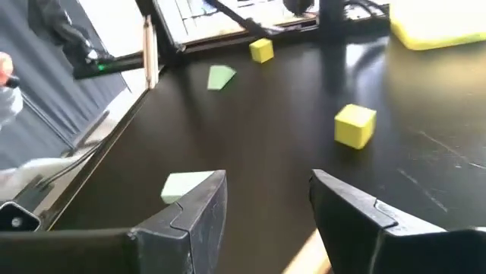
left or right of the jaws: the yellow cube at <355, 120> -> right
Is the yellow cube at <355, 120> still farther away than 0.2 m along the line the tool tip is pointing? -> no
